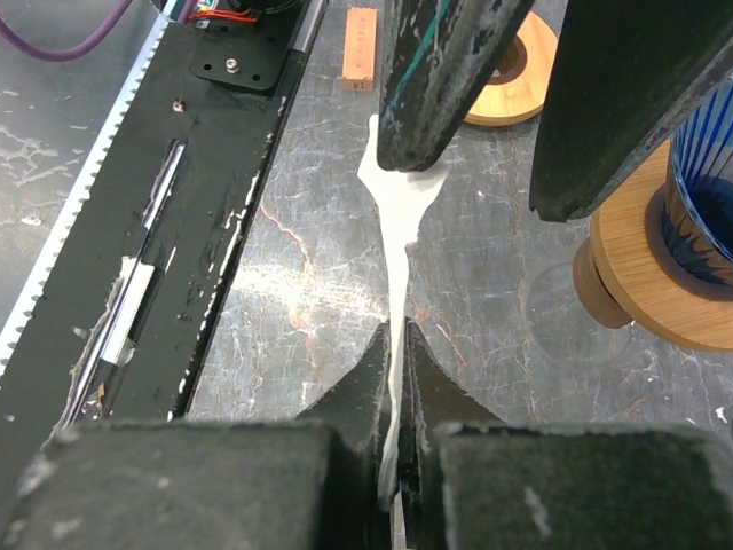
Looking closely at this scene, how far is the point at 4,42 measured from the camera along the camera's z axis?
1.380 ft

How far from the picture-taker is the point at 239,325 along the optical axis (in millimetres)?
345

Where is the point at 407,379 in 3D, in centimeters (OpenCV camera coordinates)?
(0.8, 2.1, 9.8)

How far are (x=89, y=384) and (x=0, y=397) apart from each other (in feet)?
0.174

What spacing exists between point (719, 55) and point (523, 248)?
0.977 ft

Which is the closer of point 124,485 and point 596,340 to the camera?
point 124,485

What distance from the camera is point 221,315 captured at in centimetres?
34.8

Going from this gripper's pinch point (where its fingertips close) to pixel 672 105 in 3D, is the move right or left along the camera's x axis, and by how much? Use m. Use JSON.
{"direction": "right", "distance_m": 0.039}

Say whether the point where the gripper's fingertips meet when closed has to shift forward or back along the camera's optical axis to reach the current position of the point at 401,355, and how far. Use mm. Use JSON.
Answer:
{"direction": "back", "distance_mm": 37}

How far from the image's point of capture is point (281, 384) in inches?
13.07

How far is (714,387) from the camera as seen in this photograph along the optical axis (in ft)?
1.065

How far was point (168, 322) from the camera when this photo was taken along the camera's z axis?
0.346m

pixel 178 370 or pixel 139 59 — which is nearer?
pixel 178 370

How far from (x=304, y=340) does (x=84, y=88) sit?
271mm

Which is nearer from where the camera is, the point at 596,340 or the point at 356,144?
the point at 596,340

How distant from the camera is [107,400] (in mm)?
330

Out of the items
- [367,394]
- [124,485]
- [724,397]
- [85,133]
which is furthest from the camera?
[85,133]

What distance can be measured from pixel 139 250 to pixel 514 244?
0.885 feet

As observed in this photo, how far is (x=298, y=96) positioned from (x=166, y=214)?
0.139 metres

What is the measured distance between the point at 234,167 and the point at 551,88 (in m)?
0.320

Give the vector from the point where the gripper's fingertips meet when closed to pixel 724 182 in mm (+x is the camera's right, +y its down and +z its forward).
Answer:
(150, -59, 59)

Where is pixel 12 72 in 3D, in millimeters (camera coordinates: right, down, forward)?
(-279, -160, 411)

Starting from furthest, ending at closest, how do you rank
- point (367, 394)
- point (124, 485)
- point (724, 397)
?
point (724, 397) → point (367, 394) → point (124, 485)

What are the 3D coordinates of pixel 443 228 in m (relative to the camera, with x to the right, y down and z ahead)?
(0.058, -0.034, 0.365)

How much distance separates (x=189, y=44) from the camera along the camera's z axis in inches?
16.44

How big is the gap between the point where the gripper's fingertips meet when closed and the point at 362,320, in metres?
0.197

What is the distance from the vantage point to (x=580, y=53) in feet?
0.301
